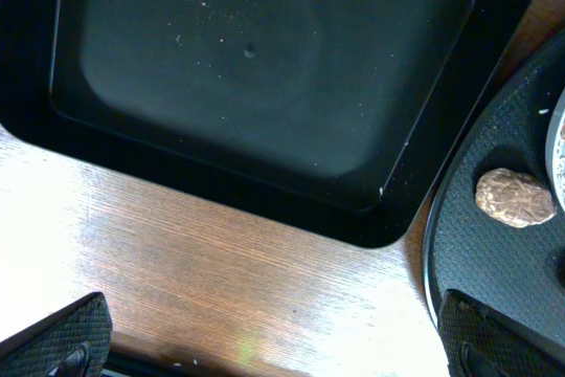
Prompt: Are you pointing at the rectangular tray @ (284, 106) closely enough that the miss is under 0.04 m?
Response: Yes.

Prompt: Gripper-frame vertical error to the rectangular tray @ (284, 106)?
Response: 0.021 m up.

